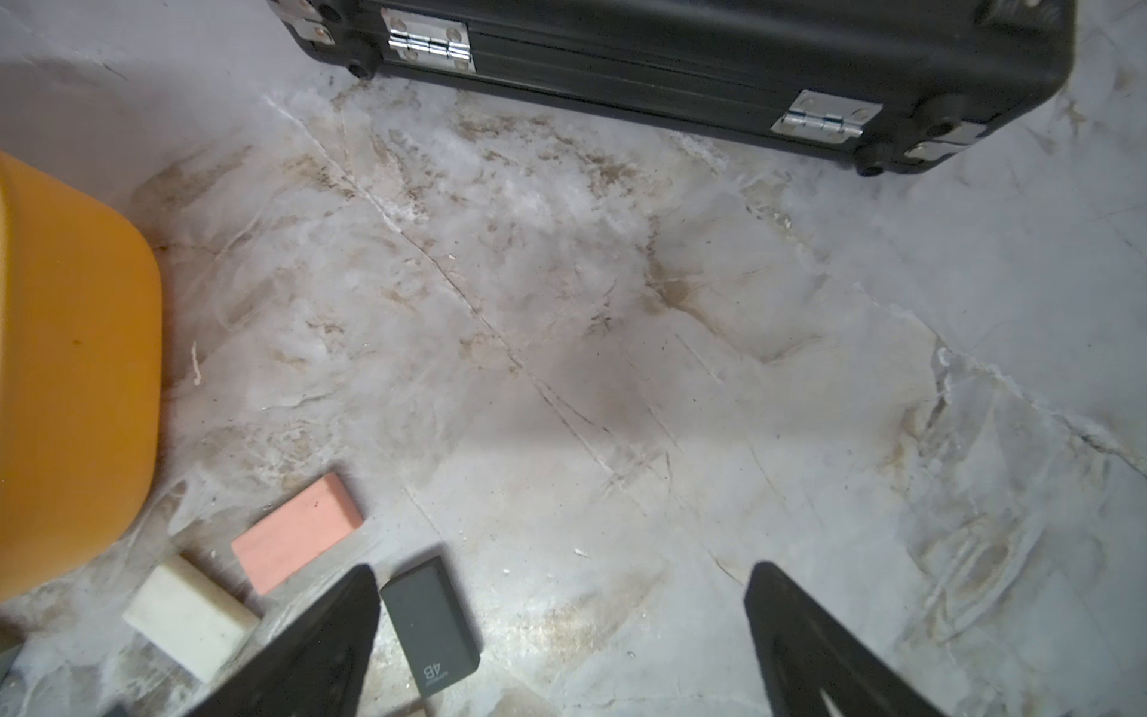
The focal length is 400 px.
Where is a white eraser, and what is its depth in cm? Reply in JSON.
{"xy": [185, 613], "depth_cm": 16.0}
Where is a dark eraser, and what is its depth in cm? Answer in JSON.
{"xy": [436, 638], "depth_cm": 16.4}
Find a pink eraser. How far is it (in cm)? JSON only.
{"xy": [316, 518], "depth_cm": 16.6}
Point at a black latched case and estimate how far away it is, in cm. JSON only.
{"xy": [878, 85], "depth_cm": 14.6}
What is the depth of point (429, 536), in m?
0.176
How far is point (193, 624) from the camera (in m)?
0.160
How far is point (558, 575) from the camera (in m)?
0.178
